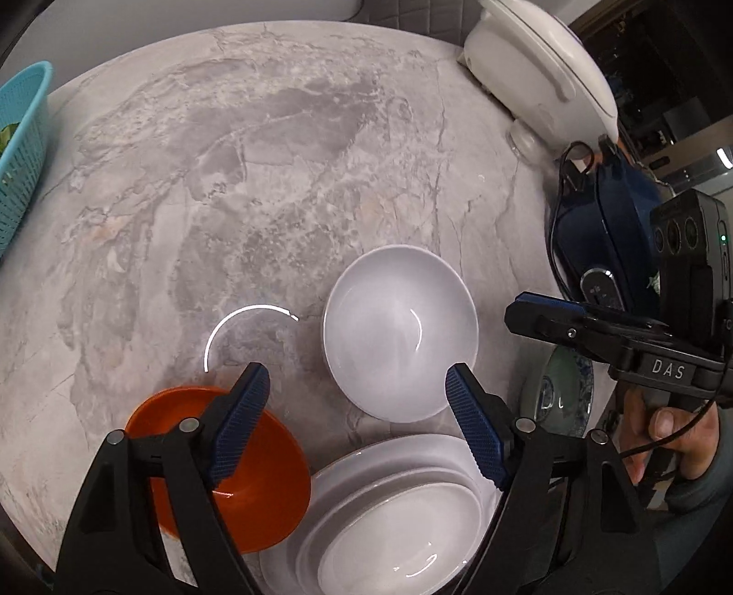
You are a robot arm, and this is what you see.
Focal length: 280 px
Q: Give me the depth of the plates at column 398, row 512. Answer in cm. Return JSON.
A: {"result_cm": 19.4}
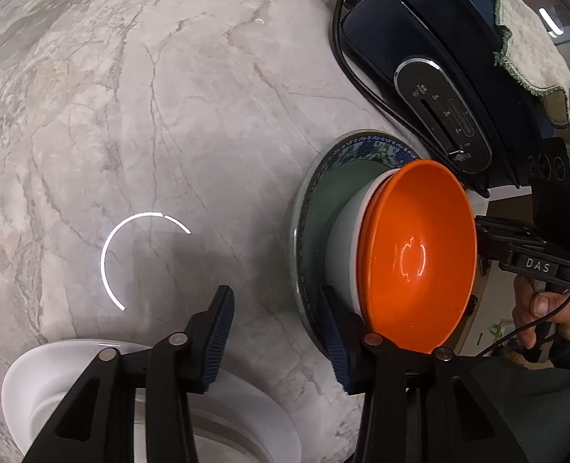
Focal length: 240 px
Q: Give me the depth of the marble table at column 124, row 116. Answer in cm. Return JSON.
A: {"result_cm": 11.7}
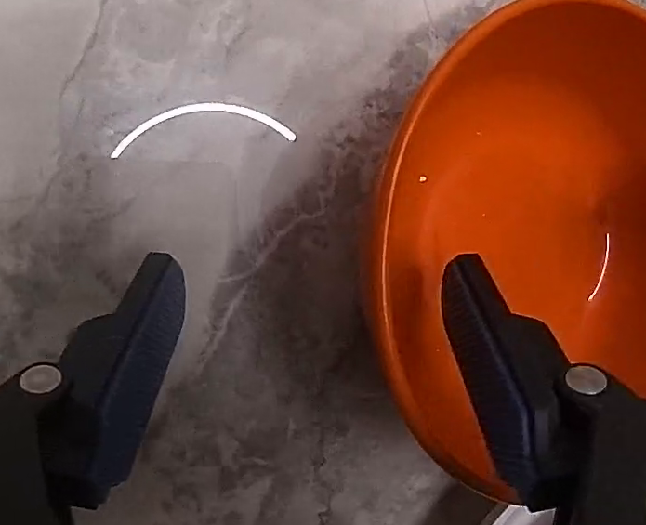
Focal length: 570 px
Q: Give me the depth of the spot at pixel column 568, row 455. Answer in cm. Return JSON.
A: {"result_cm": 7.3}
